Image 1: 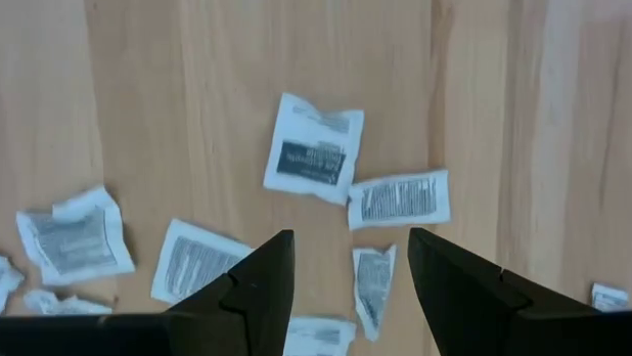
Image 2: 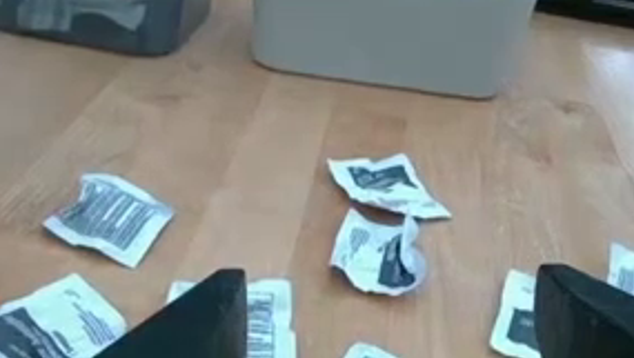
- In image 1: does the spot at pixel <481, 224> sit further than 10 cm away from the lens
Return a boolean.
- True
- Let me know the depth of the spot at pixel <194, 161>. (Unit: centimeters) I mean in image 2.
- About 39.0 cm.
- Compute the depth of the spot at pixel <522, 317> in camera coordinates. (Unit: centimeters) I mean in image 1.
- About 5.4 cm.
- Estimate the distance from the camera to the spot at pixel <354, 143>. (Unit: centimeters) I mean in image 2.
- About 43.0 cm.
